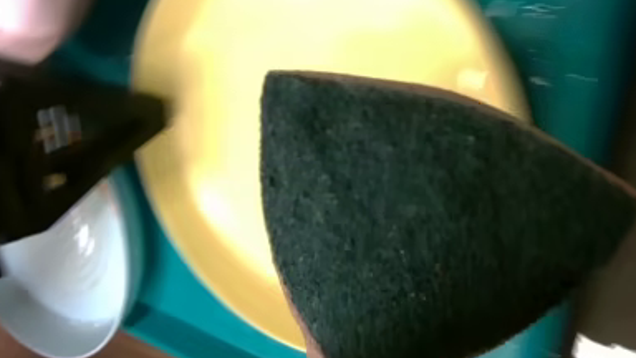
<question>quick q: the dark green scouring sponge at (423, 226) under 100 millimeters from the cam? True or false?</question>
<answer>True.</answer>
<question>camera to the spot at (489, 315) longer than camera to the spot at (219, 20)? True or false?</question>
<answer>False.</answer>
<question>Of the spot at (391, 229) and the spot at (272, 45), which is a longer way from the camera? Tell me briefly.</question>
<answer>The spot at (272, 45), I'd say.</answer>
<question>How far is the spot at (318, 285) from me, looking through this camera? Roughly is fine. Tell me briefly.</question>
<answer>73 millimeters.</answer>
